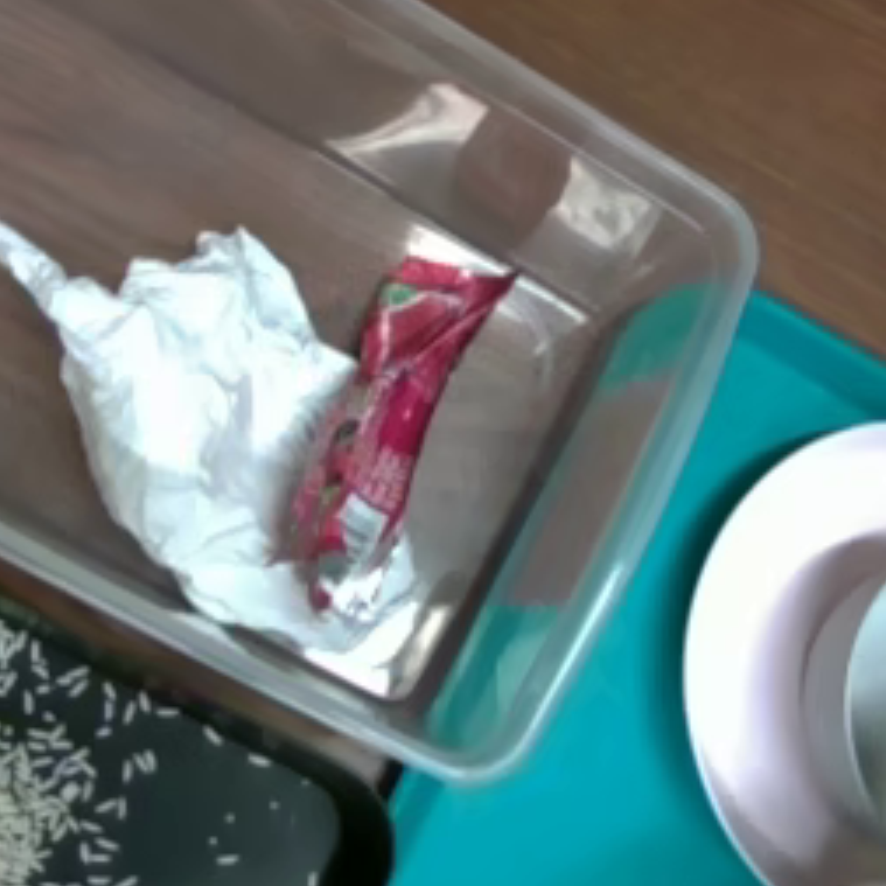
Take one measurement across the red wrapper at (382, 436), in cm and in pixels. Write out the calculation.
True size ≈ 12.8 cm
Opposite edges: (313, 604), (452, 267)
Size in the image = sqrt((452 - 313)^2 + (604 - 267)^2) = 365 px
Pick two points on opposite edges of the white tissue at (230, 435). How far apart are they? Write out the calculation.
True size ≈ 8.4 cm
Opposite edges: (100, 493), (343, 385)
Size in the image = sqrt((343 - 100)^2 + (493 - 385)^2) = 266 px
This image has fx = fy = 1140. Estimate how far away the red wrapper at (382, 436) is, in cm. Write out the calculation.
Depth = focal length * true size / size in the image = 1140 * 12.8 / 365 = 40.0 cm
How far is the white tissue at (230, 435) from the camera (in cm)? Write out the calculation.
Depth = focal length * true size / size in the image = 1140 * 8.4 / 266 = 36.0 cm
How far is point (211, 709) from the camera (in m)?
0.368
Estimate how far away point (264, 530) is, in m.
0.353
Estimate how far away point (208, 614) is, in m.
0.356
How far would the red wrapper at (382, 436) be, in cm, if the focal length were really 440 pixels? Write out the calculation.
Depth = focal length * true size / size in the image = 440 * 12.8 / 365 = 15.4 cm
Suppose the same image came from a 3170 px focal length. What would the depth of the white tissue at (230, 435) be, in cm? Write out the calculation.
Depth = focal length * true size / size in the image = 3170 * 8.4 / 266 = 100.1 cm
